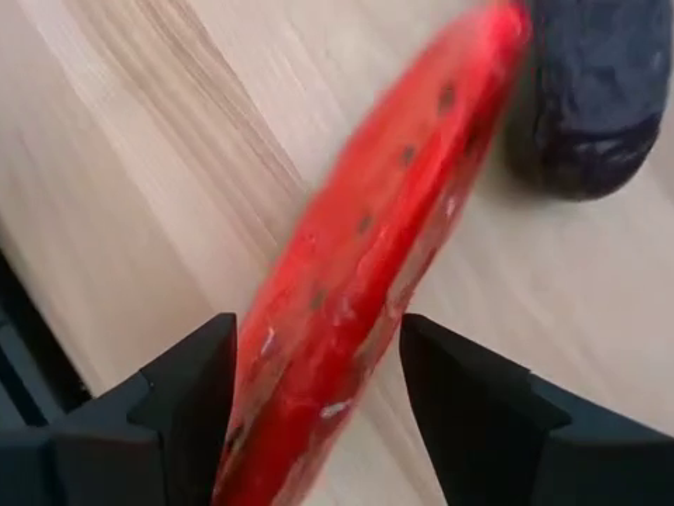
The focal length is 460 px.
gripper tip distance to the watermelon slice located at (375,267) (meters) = 0.02
